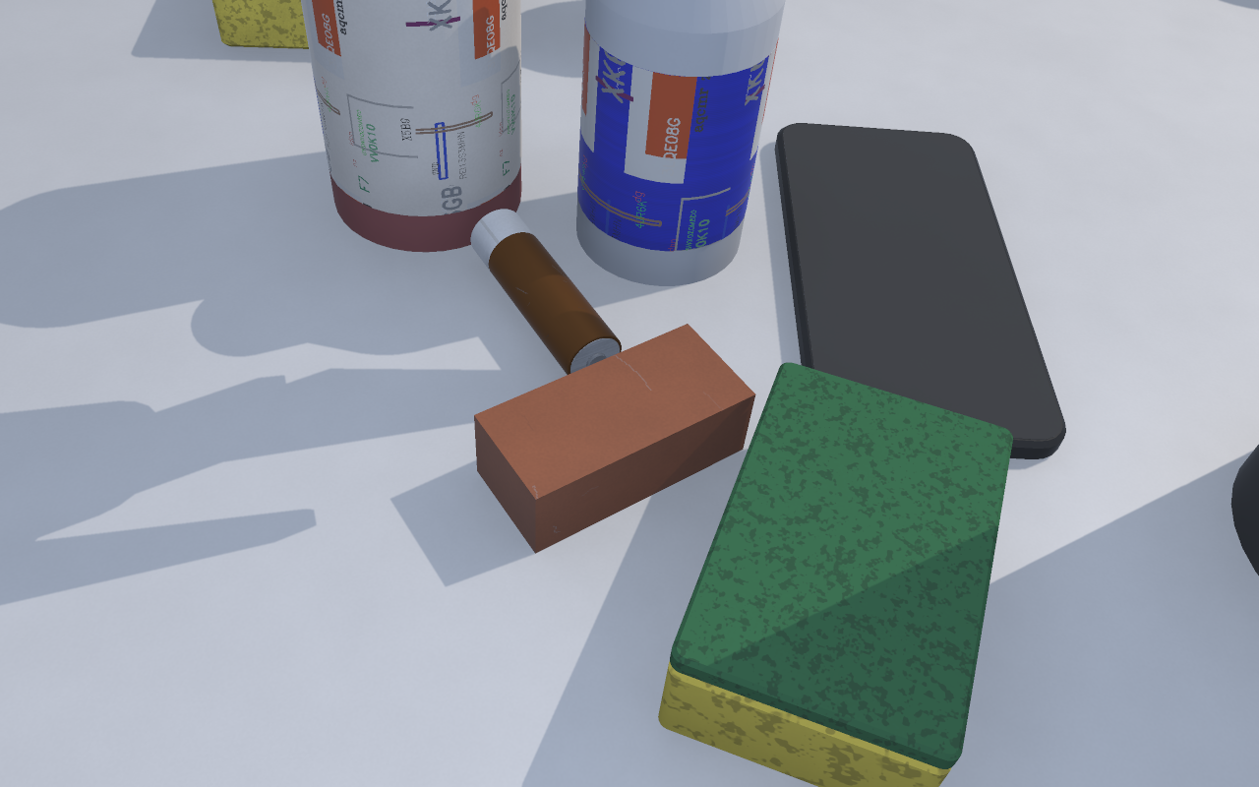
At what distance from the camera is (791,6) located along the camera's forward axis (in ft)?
1.58

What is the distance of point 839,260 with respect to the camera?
13.95 inches

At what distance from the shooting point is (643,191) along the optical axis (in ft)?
1.07

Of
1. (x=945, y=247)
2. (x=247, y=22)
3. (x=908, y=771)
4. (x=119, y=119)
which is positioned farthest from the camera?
(x=247, y=22)

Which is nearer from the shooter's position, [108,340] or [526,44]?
[108,340]

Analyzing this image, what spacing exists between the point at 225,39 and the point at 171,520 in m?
0.23

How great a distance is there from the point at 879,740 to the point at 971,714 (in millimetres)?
51

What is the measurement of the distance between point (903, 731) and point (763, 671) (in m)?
0.03

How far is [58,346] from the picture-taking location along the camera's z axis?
316 millimetres

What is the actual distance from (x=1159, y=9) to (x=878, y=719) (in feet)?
1.40

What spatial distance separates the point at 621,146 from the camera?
317 millimetres

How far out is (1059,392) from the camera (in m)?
0.33

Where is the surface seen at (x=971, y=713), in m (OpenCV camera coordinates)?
(0.082, 0.077, 0.258)

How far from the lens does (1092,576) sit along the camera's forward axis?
287mm

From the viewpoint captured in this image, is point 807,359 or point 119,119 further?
point 119,119

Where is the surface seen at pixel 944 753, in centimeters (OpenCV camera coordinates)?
(6.3, 7.1, 21.4)

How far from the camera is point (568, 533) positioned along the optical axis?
0.28 metres
